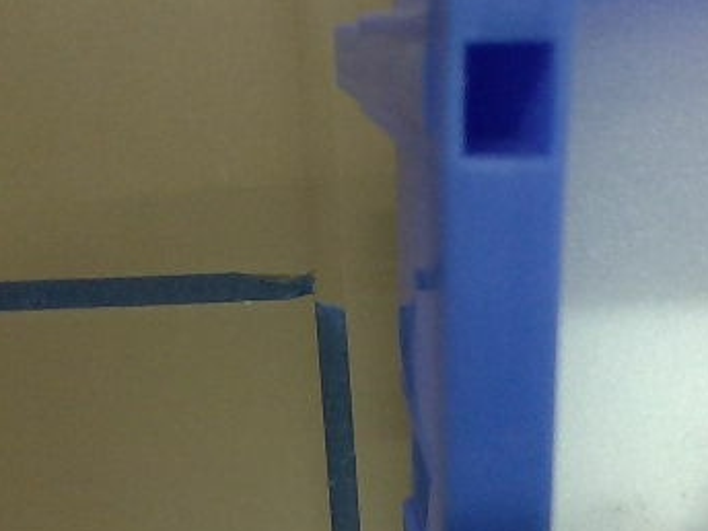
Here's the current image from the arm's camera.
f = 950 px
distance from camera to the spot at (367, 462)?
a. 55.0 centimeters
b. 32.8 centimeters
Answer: b. 32.8 centimeters
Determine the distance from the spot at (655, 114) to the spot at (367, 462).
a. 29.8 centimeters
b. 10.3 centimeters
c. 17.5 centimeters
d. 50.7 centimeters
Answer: c. 17.5 centimeters
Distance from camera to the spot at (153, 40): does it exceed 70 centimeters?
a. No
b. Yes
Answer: a. No
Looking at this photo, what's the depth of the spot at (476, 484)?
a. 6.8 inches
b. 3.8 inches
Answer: b. 3.8 inches
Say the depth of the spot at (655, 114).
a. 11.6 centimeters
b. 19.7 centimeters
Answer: b. 19.7 centimeters
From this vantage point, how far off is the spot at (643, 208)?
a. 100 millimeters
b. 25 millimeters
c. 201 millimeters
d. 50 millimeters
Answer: c. 201 millimeters
